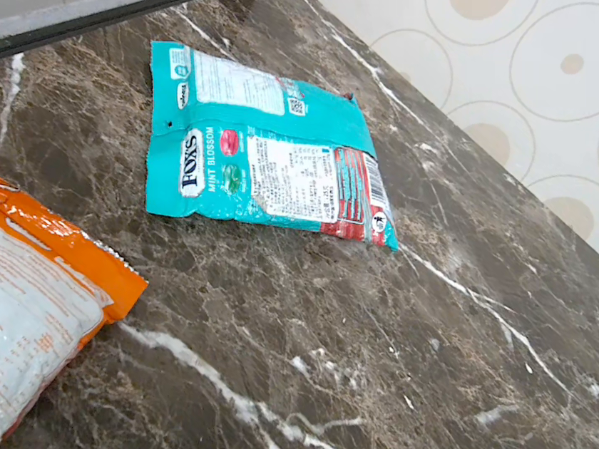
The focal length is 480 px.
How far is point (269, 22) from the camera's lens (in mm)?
436

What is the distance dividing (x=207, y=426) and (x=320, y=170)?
0.158m

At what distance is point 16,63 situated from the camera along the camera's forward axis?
254mm

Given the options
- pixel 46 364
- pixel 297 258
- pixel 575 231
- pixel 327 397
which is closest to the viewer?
pixel 46 364

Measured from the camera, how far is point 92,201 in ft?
0.767

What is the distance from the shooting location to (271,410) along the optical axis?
0.744ft

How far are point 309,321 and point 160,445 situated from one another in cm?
10.5

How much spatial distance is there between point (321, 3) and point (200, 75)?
313mm

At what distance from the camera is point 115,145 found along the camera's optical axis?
0.261 meters

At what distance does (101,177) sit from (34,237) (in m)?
0.068

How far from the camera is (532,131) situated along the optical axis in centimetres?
53.7

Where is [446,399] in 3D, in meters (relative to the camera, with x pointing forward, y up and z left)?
(0.293, -0.094, -0.082)

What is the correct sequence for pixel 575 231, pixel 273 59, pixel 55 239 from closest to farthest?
pixel 55 239 → pixel 273 59 → pixel 575 231

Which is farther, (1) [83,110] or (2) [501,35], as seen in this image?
(2) [501,35]

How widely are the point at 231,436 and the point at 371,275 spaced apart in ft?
0.472

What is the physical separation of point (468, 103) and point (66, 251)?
0.470m

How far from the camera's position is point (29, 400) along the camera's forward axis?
0.153 metres

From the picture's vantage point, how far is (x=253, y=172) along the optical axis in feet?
0.904

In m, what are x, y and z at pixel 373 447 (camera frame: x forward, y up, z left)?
(0.247, -0.104, -0.035)

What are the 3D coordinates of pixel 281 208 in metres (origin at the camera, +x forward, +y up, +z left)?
(0.279, 0.009, 0.012)

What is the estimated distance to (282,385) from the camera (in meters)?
0.237

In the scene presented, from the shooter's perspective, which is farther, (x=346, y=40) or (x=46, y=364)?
(x=346, y=40)

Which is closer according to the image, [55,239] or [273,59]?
[55,239]
